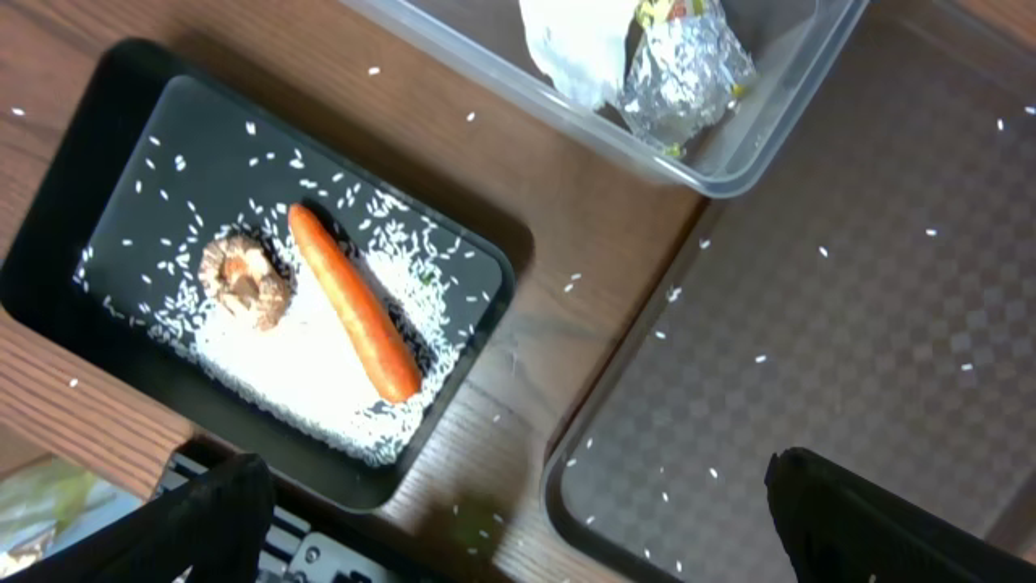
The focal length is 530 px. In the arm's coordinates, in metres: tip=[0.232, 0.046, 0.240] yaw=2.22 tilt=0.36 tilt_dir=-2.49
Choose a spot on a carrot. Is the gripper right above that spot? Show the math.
Carrot: at (350, 316)
Going straight down, the gripper lands at: (519, 308)
Error right in the image ~ -0.106 m
Error up in the image ~ -0.005 m
Image right, in the arm's axes = (cos(yaw), sin(yaw)) = (cos(2.22), sin(2.22)) = (-0.605, 0.797)
Image up, in the arm's axes = (-sin(yaw), cos(yaw)) = (-0.797, -0.605)
Move = error right * image right + error up * image up = -0.106 * (-0.605, 0.797) + (-0.005) * (-0.797, -0.605) = (0.068, -0.081) m
New position = tip + move = (0.232, 0.046) + (0.068, -0.081) = (0.300, -0.035) m
Distance to move = sqrt(0.068**2 + (-0.081)**2) = 0.106 m
Lined up (within 0.02 m)? 0.106 >= 0.02, so no
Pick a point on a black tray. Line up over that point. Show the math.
Black tray: at (470, 258)
Going straight down, the gripper lands at: (519, 308)
Error right in the image ~ -0.033 m
Error up in the image ~ 0.033 m
Image right, in the arm's axes = (cos(yaw), sin(yaw)) = (cos(2.22), sin(2.22)) = (-0.605, 0.797)
Image up, in the arm's axes = (-sin(yaw), cos(yaw)) = (-0.797, -0.605)
Move = error right * image right + error up * image up = -0.033 * (-0.605, 0.797) + 0.033 * (-0.797, -0.605) = (-0.006, -0.046) m
New position = tip + move = (0.232, 0.046) + (-0.006, -0.046) = (0.226, 0.000) m
Distance to move = sqrt((-0.006)**2 + (-0.046)**2) = 0.046 m
Lined up already (within 0.02 m)? 0.046 >= 0.02, so no
